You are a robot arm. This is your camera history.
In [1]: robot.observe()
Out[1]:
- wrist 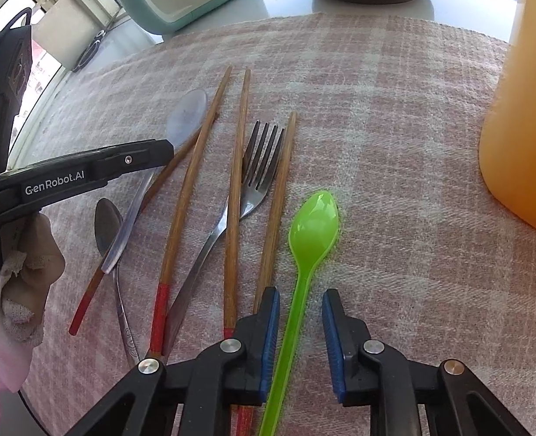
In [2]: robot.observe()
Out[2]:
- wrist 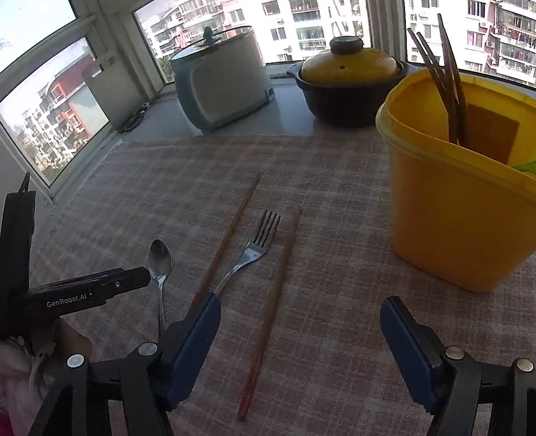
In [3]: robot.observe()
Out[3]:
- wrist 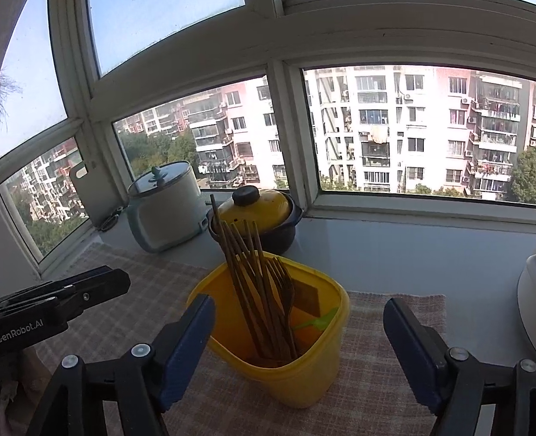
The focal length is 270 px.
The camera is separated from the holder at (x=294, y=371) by seventeen centimetres.
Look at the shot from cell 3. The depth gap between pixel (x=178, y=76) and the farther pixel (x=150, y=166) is thirty-one centimetres.
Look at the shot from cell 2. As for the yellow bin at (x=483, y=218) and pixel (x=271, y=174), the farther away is pixel (x=271, y=174).
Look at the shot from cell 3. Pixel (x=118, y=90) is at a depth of sixty-three centimetres.
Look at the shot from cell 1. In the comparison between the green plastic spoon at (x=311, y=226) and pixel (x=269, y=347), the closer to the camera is pixel (x=269, y=347).
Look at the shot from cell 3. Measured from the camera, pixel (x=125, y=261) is sixty centimetres away.
